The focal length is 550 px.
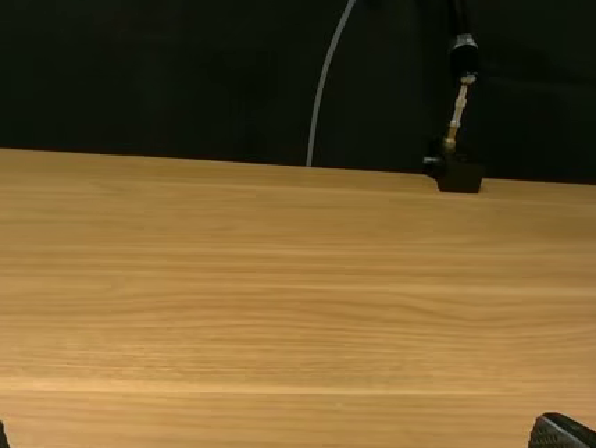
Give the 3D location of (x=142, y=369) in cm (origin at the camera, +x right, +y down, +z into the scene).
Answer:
(-9.0, 8.4, 30.6)

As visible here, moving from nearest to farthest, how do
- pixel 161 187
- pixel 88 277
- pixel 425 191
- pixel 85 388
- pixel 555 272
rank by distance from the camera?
pixel 85 388 < pixel 88 277 < pixel 555 272 < pixel 161 187 < pixel 425 191

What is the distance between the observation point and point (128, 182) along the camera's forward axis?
1.740 feet

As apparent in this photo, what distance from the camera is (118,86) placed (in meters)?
0.634

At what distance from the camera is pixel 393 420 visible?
29.8cm

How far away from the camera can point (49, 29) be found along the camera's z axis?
23.50 inches

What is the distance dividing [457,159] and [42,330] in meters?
0.461

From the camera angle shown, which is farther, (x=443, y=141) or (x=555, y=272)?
(x=443, y=141)

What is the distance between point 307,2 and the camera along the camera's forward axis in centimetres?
62.4

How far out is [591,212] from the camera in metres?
0.607

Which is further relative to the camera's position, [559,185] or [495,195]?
[559,185]

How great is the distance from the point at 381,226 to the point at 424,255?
0.056 metres

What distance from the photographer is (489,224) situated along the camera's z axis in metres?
0.545

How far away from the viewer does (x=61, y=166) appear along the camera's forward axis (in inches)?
21.50

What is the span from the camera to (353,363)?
33.5cm

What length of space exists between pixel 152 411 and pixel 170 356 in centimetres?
4.4

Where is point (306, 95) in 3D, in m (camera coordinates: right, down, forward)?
(0.009, -0.155, 0.669)

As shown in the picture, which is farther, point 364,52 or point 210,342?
point 364,52

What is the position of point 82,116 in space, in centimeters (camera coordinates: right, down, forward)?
(-25.9, -12.9, 64.3)

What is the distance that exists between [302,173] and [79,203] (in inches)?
9.47

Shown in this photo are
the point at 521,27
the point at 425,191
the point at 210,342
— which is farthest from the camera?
the point at 521,27

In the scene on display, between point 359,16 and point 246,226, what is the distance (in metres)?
0.316

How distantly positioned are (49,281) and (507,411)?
1.012 ft
